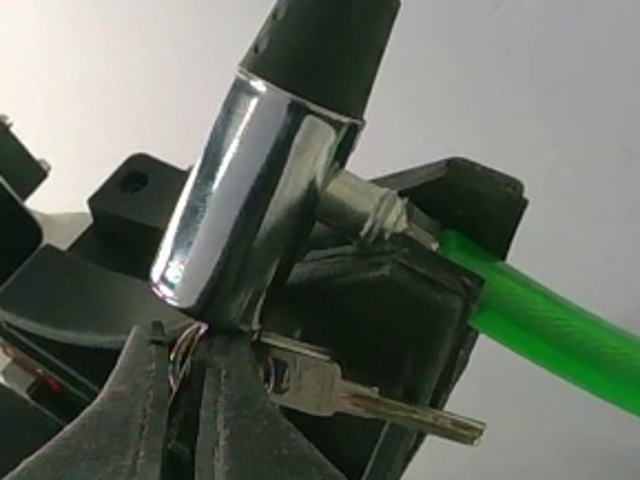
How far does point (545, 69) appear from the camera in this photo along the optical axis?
60.5 cm

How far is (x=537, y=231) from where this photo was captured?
0.645 metres

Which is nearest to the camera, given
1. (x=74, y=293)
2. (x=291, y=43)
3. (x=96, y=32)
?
(x=291, y=43)

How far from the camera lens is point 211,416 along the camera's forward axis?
11.0 cm

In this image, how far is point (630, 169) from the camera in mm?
612

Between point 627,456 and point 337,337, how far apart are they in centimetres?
60.2

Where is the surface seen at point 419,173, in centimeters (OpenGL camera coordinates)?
(1.6, 1.1, -14.9)

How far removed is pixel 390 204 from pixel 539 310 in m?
0.030

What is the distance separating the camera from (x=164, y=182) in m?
0.222

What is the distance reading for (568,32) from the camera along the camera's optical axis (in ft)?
1.943

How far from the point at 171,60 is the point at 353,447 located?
544 mm

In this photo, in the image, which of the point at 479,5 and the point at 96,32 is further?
the point at 96,32

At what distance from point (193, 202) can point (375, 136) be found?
520 mm

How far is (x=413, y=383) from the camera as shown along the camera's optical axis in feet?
0.484

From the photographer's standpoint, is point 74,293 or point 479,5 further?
point 479,5

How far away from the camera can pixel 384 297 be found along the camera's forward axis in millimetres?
138

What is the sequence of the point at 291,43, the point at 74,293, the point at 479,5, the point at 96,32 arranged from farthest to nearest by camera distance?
the point at 96,32 → the point at 479,5 → the point at 74,293 → the point at 291,43

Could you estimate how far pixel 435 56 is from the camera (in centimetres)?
62.3

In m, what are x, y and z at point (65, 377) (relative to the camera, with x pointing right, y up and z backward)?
(-0.060, -0.032, -0.200)

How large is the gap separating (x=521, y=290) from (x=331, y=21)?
0.053 meters

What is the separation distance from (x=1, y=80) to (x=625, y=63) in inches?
19.05

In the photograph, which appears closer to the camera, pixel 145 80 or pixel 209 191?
pixel 209 191

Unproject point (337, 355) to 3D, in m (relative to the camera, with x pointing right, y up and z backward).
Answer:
(0.003, -0.020, -0.154)
